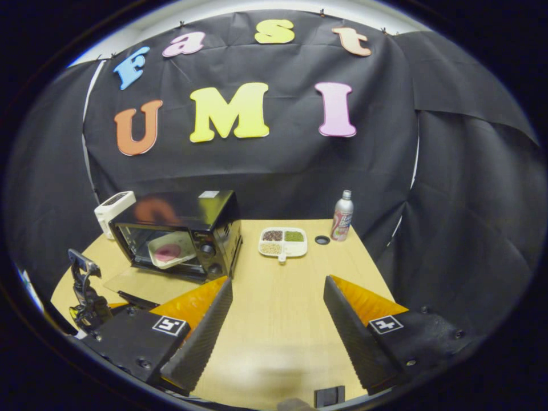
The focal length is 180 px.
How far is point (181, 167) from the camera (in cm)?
73.0
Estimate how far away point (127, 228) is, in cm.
39.5
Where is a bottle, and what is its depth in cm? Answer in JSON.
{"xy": [345, 207], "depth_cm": 53.9}
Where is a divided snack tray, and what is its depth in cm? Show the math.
Location: (279, 247)
Edge pixels: (258, 244), (306, 244)
Apparent span = 306 − 258 = 48 px
Real span ≈ 15.5 cm
Distance = focal length × real span / apparent span = 180 × 15.5 / 48 = 58.1 cm
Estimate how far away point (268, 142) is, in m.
0.688
